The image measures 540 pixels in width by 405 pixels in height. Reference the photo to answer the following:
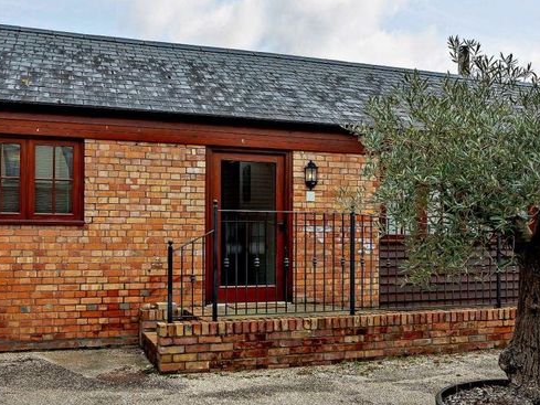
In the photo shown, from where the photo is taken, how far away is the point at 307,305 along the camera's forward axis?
7.13 m

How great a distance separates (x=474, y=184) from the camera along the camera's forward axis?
2833mm

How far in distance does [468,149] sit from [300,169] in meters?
4.74

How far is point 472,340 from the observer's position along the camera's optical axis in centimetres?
652

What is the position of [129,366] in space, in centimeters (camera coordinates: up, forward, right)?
(-164, 586, -139)

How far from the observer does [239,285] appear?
7.47m

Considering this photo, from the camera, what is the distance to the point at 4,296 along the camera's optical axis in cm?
653

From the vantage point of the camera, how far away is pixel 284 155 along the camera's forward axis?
25.0ft

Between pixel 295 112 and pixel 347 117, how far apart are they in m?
0.73

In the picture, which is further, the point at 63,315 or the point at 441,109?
the point at 63,315

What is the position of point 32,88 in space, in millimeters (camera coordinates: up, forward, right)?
(1300, 6864, -2714)

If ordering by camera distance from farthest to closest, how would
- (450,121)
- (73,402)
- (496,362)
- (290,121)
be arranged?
(290,121) → (496,362) → (73,402) → (450,121)

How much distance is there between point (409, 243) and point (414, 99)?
846 millimetres

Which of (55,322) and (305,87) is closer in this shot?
(55,322)

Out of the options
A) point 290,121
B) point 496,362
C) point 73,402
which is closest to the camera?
point 73,402

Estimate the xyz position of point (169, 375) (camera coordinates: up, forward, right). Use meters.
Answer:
(-1.62, 5.47, -0.93)

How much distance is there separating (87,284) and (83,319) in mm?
402

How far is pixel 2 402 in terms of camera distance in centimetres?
469

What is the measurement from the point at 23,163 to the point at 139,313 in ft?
7.04

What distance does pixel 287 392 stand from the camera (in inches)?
195

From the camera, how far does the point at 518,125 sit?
2865 millimetres

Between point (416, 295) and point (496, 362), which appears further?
point (416, 295)

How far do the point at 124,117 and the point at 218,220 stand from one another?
6.72 feet
